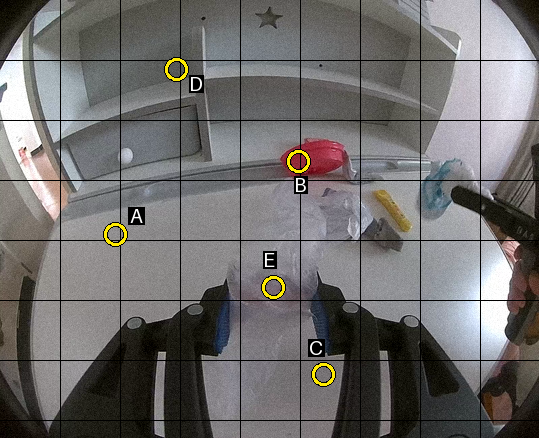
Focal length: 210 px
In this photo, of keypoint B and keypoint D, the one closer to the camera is keypoint B.
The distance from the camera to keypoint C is 0.13 meters.
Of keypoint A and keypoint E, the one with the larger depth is keypoint A.
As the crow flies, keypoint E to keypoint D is 0.39 meters.
